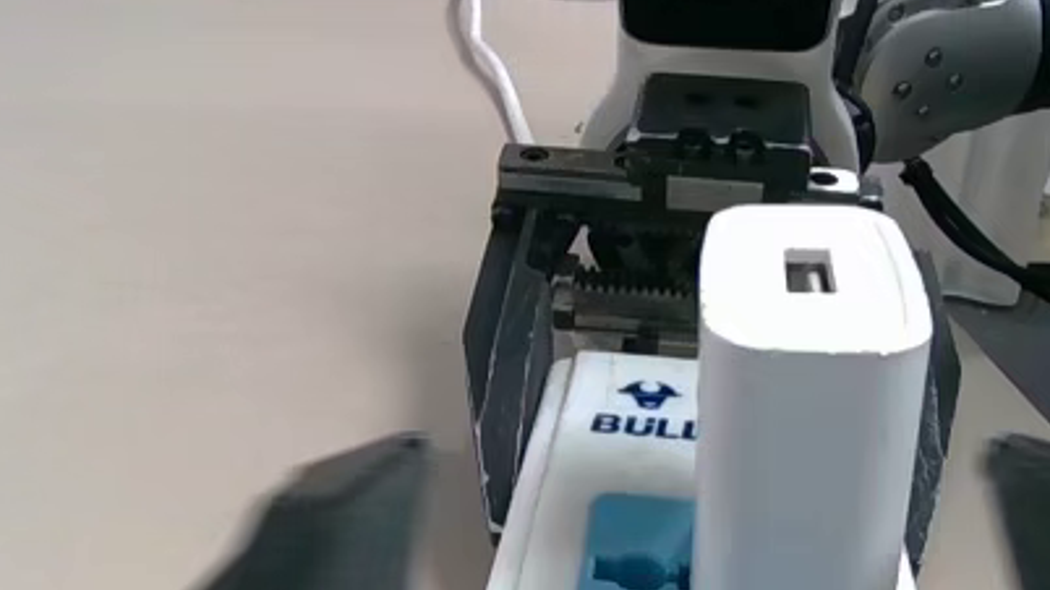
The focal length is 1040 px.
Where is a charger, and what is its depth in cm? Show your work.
Position in the image: (808, 450)
Edges: (694, 448), (919, 454)
Span in the image = sqrt((919 - 694)^2 + (454 - 448)^2) = 225 px
Actual span: about 2.3 cm
Distance = focal length * actual span / span in the image = 1040 * 2.3 / 225 = 10.6 cm
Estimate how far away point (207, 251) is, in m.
0.305
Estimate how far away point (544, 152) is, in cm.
21.1
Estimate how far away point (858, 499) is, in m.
0.106
